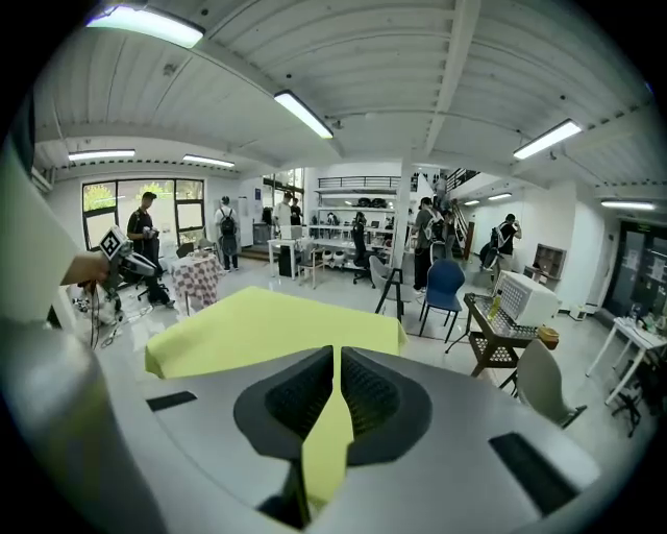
Query: The surface at column 389, row 305 is how far from the camera? Tell me briefly.
Result: The distance from the camera to the surface at column 389, row 305 is 2.82 metres.
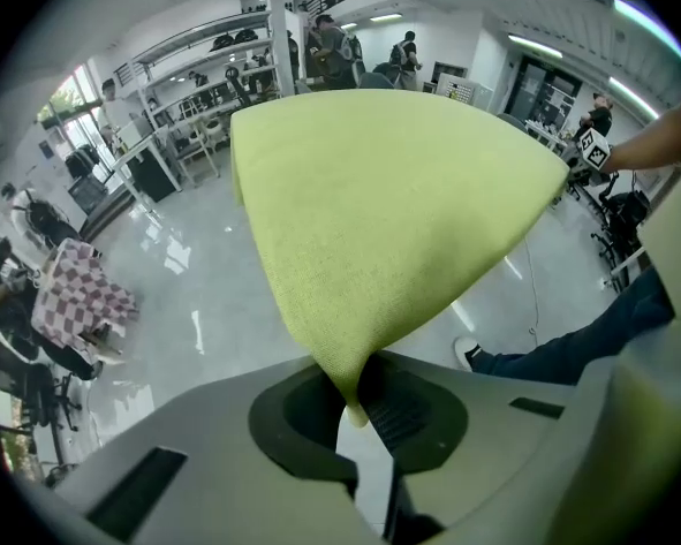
Query: The surface at column 255, row 284 is how far from the camera? Tell me briefly.
Result: The distance from the camera to the surface at column 255, row 284 is 1.28 metres.
